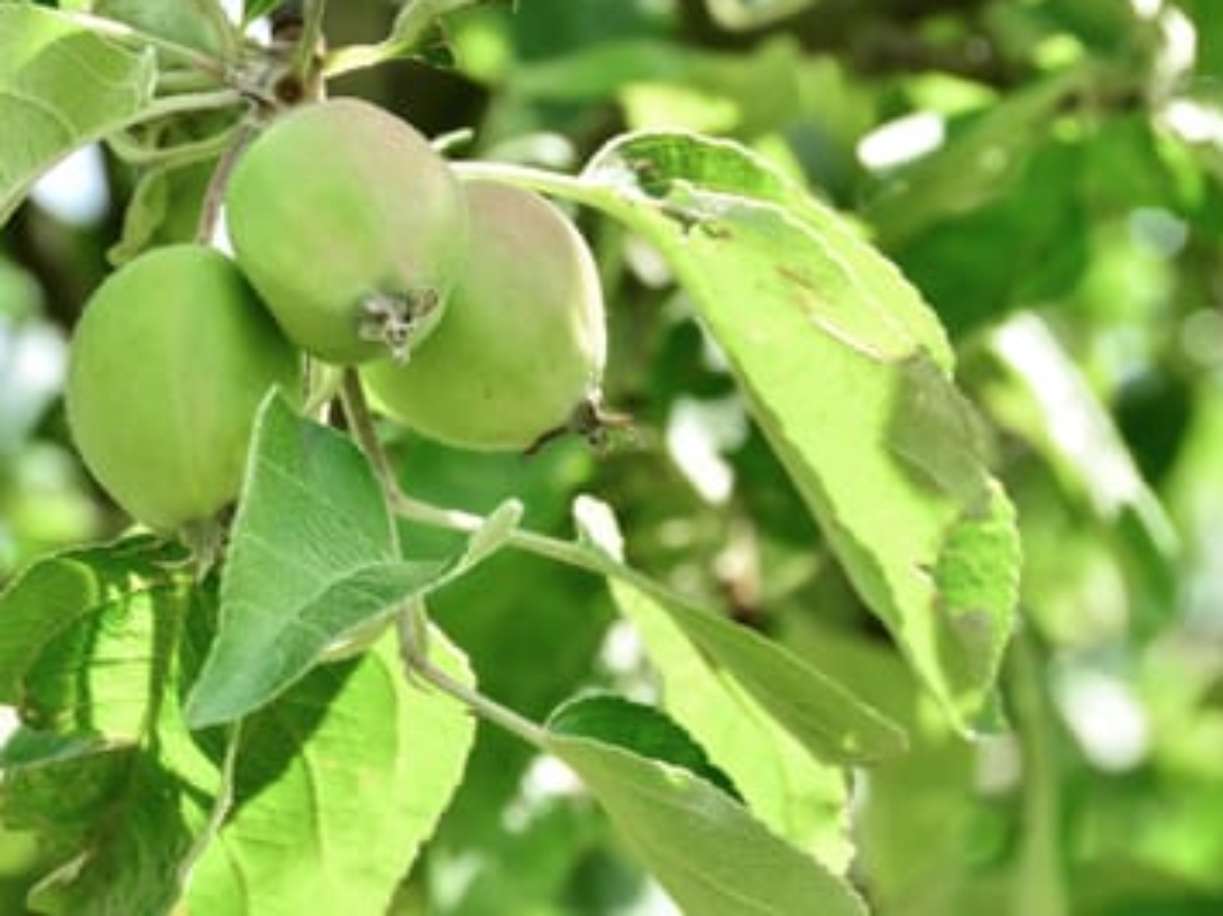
> Depth to the leaf stem at <528, 542>, please.
22.6 inches
> Estimate the camera's range to the green leaf at <842, 394>.
23.1 inches
> Find the depth of the spot at pixel <198, 335>.
20.7 inches
> From the camera, how far is the apple cluster at <342, 301>?
20.7 inches
